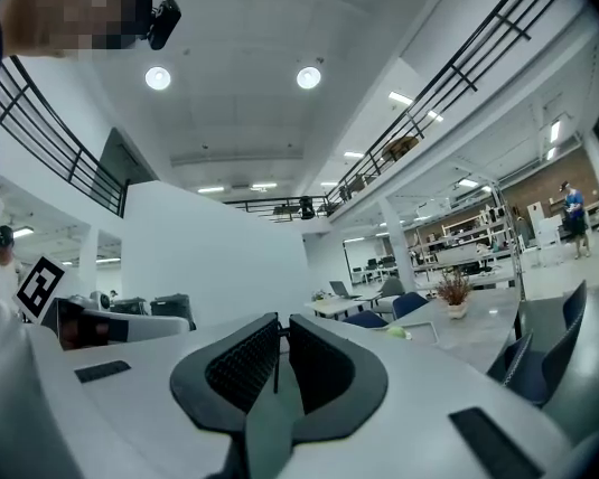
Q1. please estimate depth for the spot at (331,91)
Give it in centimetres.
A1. around 393.2 centimetres

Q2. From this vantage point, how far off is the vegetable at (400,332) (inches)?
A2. around 26.5 inches

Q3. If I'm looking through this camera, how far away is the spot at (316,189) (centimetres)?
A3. around 892.1 centimetres

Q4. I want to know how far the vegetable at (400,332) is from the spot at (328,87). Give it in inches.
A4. around 231.2 inches

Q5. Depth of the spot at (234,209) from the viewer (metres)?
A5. around 3.308 metres

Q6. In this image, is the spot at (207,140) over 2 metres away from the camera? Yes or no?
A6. yes

